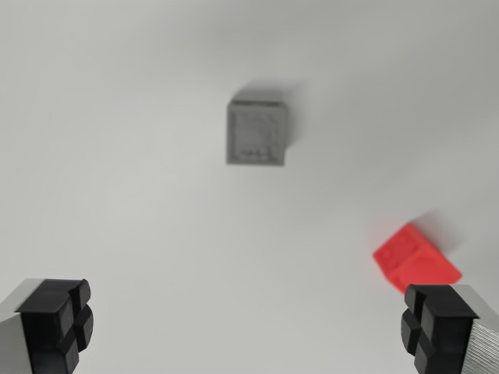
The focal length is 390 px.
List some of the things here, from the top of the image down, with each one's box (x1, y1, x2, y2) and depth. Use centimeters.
1. gray cube: [227, 101, 288, 166]; 35.4 cm
2. red cube: [373, 224, 462, 293]; 38.9 cm

